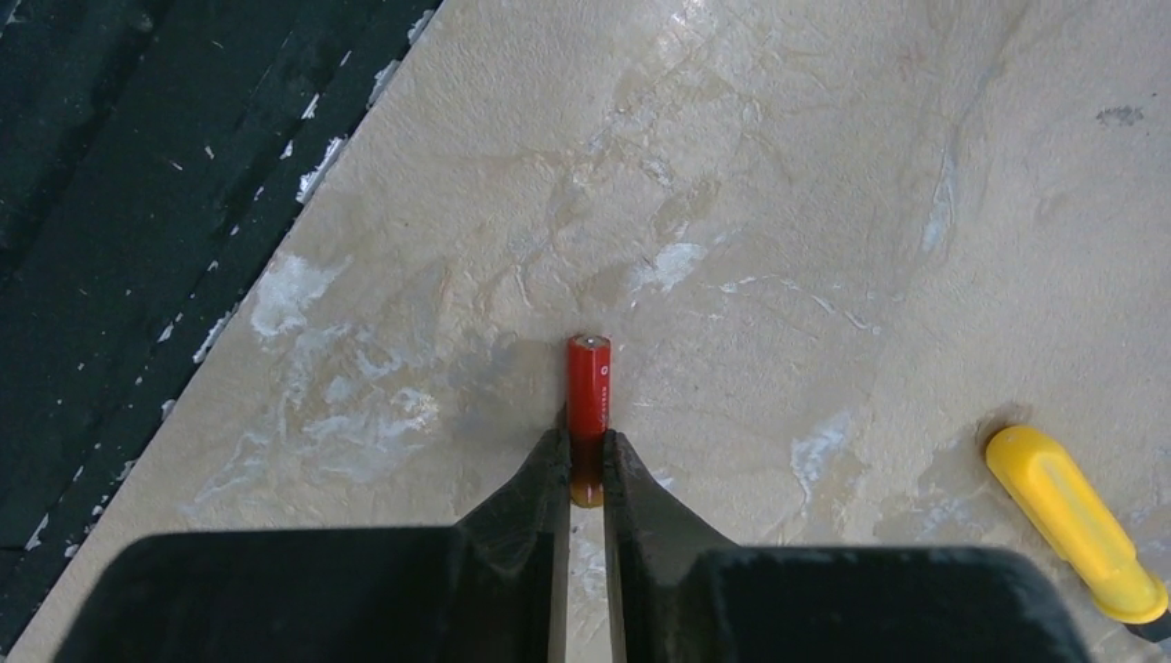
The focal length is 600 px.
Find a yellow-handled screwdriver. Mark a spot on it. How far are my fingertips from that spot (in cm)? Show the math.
Where the fingertips would meet: pixel (588, 446), depth ≈ 14.8 cm
Yellow-handled screwdriver: pixel (1034, 468), depth ≈ 16.0 cm
Forward = object depth - fingertip depth = 16.0 - 14.8 = 1.2 cm
Right of the fingertips ≈ 12.0 cm
Down from the fingertips ≈ 0.9 cm
Straight-line distance = √(forward² + right² + down²) = √(1.2² + 12.0² + 0.9²) = 12.1 cm
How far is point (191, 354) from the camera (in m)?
0.14
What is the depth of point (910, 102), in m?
0.14
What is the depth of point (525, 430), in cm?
15.1
